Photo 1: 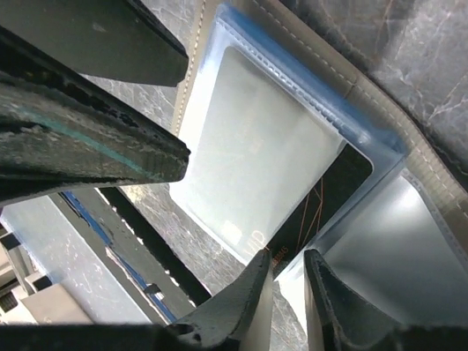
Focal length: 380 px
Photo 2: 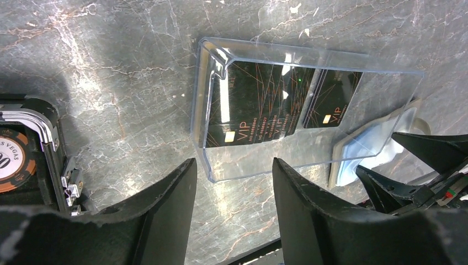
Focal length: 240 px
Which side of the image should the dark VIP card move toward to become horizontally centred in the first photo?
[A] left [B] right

A

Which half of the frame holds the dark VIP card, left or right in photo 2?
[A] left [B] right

B

